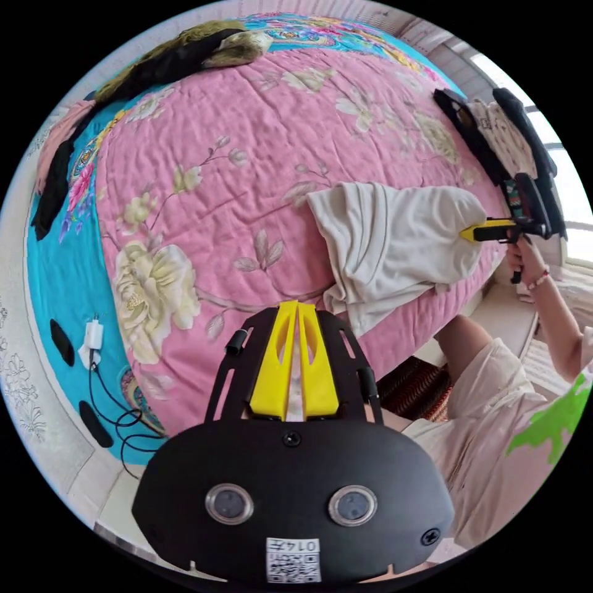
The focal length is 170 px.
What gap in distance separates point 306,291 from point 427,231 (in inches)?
12.07

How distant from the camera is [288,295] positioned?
0.27 metres

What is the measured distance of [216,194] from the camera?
232mm

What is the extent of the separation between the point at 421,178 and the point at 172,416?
2.570 ft

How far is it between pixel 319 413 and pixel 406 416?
70.1 centimetres

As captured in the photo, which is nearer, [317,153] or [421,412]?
[317,153]

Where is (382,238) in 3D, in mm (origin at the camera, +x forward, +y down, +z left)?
(263, -108, -139)

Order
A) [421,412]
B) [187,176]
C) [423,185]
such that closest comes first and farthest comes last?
[187,176]
[423,185]
[421,412]

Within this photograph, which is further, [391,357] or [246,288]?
[391,357]

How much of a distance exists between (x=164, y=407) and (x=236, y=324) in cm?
26.3

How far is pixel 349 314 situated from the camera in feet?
0.90

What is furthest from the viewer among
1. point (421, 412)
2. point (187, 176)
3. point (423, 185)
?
point (421, 412)

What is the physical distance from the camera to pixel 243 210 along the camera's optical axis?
24.8cm

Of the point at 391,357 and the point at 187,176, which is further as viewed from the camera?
the point at 391,357

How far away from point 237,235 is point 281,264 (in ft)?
0.28

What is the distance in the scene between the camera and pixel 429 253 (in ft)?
1.03

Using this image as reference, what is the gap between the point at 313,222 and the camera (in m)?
0.26

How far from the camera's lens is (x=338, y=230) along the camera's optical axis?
256 mm

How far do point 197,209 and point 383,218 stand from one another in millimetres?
316

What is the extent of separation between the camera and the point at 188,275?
247 millimetres

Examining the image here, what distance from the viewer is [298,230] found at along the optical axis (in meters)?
0.26

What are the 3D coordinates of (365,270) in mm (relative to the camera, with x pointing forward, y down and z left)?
(256, -50, -103)

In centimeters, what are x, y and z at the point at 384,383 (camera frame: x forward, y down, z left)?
(66.8, 35.5, -37.5)
